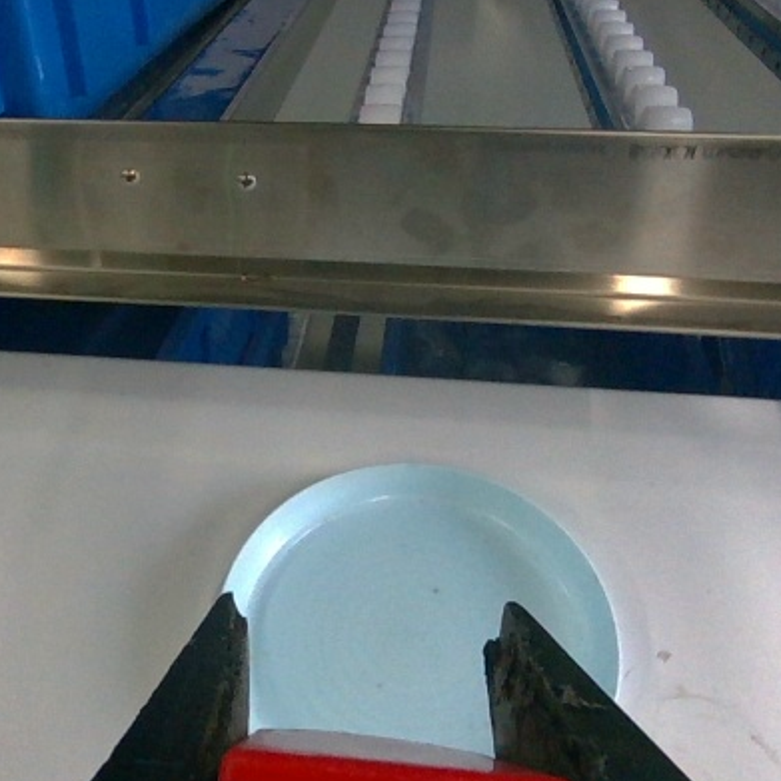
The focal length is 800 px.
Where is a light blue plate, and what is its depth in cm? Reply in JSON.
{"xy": [374, 584], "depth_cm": 40.2}
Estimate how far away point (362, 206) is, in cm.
37.8
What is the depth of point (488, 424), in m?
0.477
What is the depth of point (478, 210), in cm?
37.0
